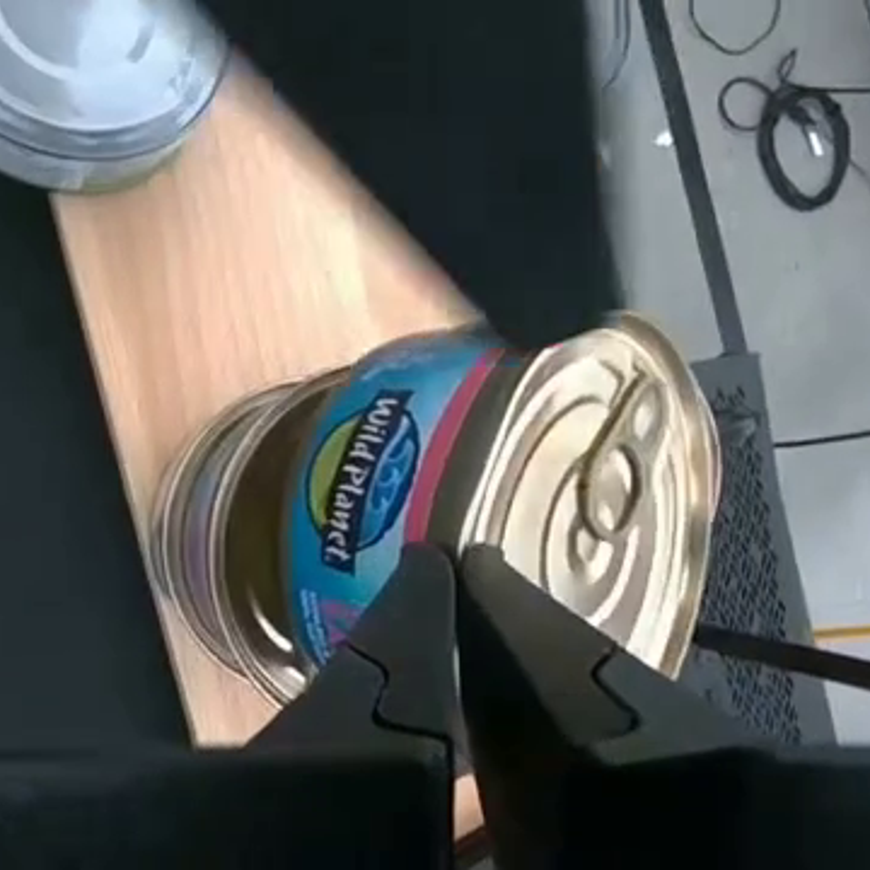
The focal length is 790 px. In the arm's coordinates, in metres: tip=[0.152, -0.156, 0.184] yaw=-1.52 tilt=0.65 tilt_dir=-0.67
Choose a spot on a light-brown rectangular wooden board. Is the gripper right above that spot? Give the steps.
Light-brown rectangular wooden board: at (230, 339)
Where the gripper would land: (333, 558)
Gap right in the picture: about 0.007 m, after correcting for the viewing angle (in raw pixels, the point is left of the landing spot)
Gap up in the picture: about 0.064 m
Picture right, in the arm's axes = (cos(yaw), sin(yaw)) = (cos(-1.52), sin(-1.52)) = (0.051, -0.999)
Picture up, in the arm's axes = (-sin(yaw), cos(yaw)) = (0.999, 0.051)
Move = gap right * picture right + gap up * picture up = 0.007 * (0.051, -0.999) + 0.064 * (0.999, 0.051) = (0.064, -0.004) m
New position = tip + move = (0.152, -0.156) + (0.064, -0.004) = (0.216, -0.160) m
Distance to move = sqrt(0.064^2 + (-0.004)^2) = 0.064 m
Lined up (within 0.02 m)? 0.064 >= 0.02, so no
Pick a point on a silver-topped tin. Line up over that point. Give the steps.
Silver-topped tin: at (61, 88)
Where the gripper would land: (333, 558)
Gap right in the picture: about -0.048 m
Gap up in the picture: about 0.116 m
Picture right, in the arm's axes = (cos(yaw), sin(yaw)) = (cos(-1.52), sin(-1.52)) = (0.051, -0.999)
Picture up, in the arm's axes = (-sin(yaw), cos(yaw)) = (0.999, 0.051)
Move = gap right * picture right + gap up * picture up = -0.048 * (0.051, -0.999) + 0.116 * (0.999, 0.051) = (0.113, 0.054) m
New position = tip + move = (0.152, -0.156) + (0.113, 0.054) = (0.265, -0.102) m
Distance to move = sqrt(0.113^2 + 0.054^2) = 0.125 m
Lined up before the move (within 0.02 m)? 0.125 >= 0.02, so no
